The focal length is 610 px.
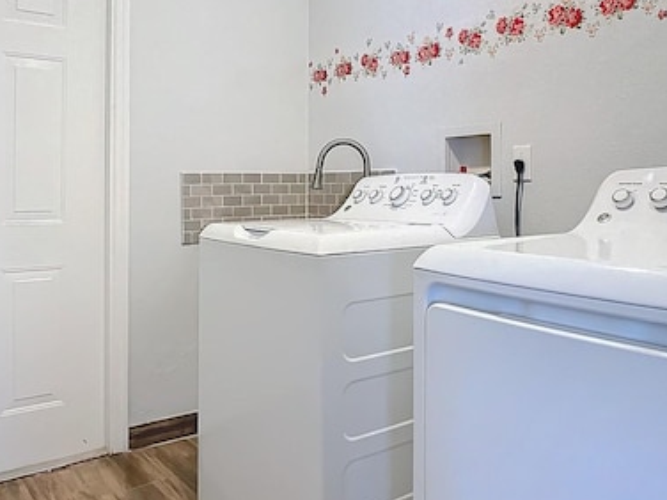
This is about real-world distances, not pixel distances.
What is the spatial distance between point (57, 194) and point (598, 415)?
6.46 ft

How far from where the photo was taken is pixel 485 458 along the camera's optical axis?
1042 millimetres

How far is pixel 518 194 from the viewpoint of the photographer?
184 centimetres

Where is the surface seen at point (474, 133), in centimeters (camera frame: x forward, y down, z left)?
(195, -38, -46)

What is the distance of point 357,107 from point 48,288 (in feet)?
4.39

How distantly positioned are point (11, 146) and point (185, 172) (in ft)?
2.01

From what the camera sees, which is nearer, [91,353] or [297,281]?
[297,281]

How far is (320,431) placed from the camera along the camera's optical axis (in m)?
1.40

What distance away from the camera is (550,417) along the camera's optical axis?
93 centimetres

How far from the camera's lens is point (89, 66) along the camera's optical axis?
87.9 inches

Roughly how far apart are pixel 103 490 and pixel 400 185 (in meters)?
1.39

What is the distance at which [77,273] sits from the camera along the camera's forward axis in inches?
89.8

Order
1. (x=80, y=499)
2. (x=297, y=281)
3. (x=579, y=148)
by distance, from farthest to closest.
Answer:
(x=80, y=499) → (x=579, y=148) → (x=297, y=281)

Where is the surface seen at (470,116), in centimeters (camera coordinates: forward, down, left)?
(197, -44, -45)

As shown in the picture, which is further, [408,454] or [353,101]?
[353,101]

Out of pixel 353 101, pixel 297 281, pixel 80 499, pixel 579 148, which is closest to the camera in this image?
pixel 297 281

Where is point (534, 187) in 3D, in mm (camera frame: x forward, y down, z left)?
(1798, -190, -598)

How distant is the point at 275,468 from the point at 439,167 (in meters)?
1.10

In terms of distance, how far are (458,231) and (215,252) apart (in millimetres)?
662

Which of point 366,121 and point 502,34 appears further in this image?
point 366,121

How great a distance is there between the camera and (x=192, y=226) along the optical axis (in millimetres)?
2460

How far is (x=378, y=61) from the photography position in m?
2.31

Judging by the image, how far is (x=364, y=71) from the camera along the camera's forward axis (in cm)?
239
